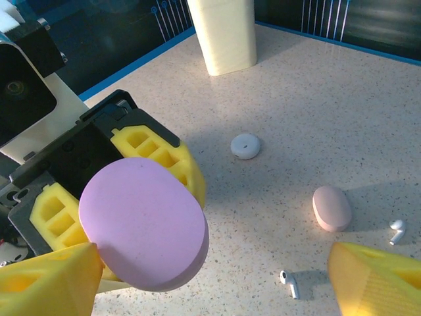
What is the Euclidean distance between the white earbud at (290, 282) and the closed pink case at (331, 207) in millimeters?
104
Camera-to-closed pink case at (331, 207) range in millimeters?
321
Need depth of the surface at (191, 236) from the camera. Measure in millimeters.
95
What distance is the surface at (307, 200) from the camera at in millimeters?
361
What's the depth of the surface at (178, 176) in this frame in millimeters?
126
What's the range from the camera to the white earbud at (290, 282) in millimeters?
295
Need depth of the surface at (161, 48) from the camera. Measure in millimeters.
772
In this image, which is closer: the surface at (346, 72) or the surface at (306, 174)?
surface at (306, 174)
